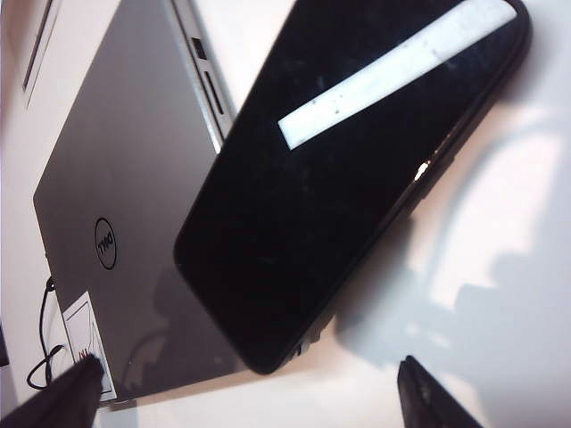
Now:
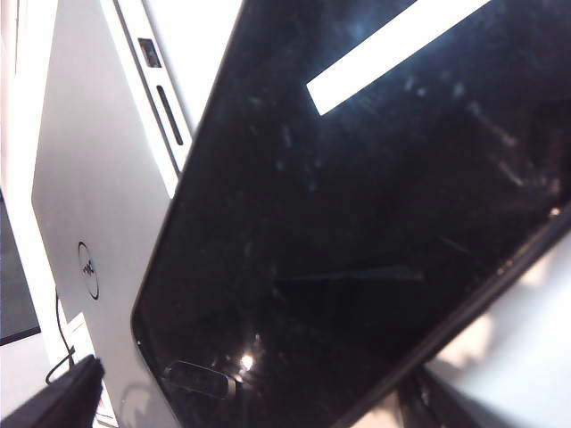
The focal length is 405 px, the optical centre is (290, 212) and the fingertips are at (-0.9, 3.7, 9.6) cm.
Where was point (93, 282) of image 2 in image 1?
[110, 253]
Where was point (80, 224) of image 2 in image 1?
[102, 202]
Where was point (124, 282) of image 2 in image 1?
[150, 240]
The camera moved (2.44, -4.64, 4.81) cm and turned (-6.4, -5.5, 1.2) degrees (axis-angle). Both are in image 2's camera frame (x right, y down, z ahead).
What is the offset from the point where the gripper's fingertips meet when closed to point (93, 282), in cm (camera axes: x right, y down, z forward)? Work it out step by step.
Match in image 1: (110, 253)
Lens distortion: small
With the camera's turn undone = (110, 253) rotated by (6.4, 5.5, -1.2) degrees = (156, 210)
Disparity in y = 210 - 282 = -72 px
Pixels from centre = 210 - 212 = -2 px
Depth = (focal length · move down - pixels from centre · move ahead) / disparity = (405 · (-4.64) - (-2) · 4.81) / (-72) = (-1879.2 - (-9.62)) / (-72) = -1869.58 / (-72) = 26.0 cm
Right of the camera = (x - centre x) · depth / focal length = (93 - 290) · 26.0 / 405 = -12.6 cm
Down from the camera = (y - centre y) · depth / focal length = (282 - 212) · 26.0 / 405 = 4.5 cm
Offset = (right, down, depth) - fingertips = (-12.6, 4.5, 26.0) - (-0.9, 3.7, 9.6) = (-11.7, 0.8, 16.4) cm
Is that point where the fingertips would close? no
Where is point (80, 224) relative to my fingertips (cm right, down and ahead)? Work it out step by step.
Match in image 1: (102, 202)
Lens distortion: small
With the camera's turn undone = (102, 202) rotated by (6.4, 5.5, -1.2) degrees = (145, 161)
Disparity in x = 145 - 80 = 65 px
Pixels from centre = 145 - 290 = -145 px
Depth = (focal length · move right - pixels from centre · move ahead) / disparity = (405 · 2.44 - (-145) · 4.81) / 65 = (988.2 - (-697.45)) / 65 = 1685.65 / 65 = 25.9 cm
Right of the camera = (x - centre x) · depth / focal length = (80 - 290) · 25.9 / 405 = -13.4 cm
Down from the camera = (y - centre y) · depth / focal length = (224 - 212) · 25.9 / 405 = 0.8 cm
Offset = (right, down, depth) - fingertips = (-13.4, 0.8, 25.9) - (-0.9, 3.7, 9.6) = (-12.5, -2.9, 16.3) cm
Is that point where the fingertips would close? no
